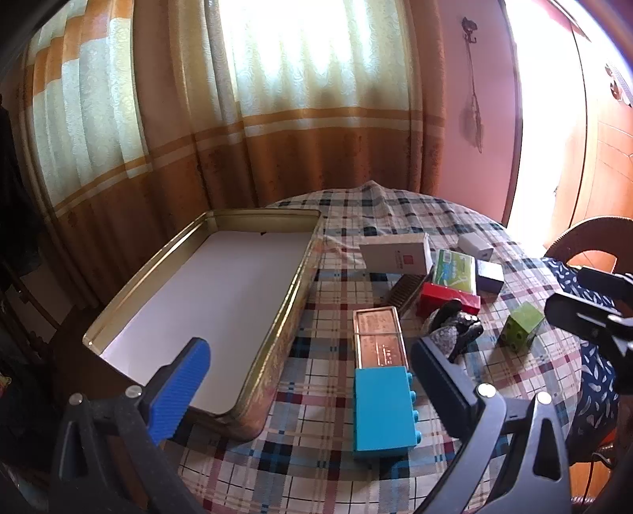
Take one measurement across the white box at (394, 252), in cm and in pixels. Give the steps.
Actual size ≈ 4.4 cm
Edges: (394, 234), (396, 273)
Size in the image = √((396 - 394)² + (273 - 234)²) = 39 px
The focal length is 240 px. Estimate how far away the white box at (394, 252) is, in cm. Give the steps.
Depth = focal length · actual size / size in the image = 240 · 4.4 / 39 = 27.1 cm
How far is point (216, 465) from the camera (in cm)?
12.2
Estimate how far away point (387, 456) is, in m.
0.120
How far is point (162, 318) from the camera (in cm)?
23.8
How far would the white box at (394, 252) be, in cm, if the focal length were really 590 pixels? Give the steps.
Depth = focal length · actual size / size in the image = 590 · 4.4 / 39 = 66.6 cm
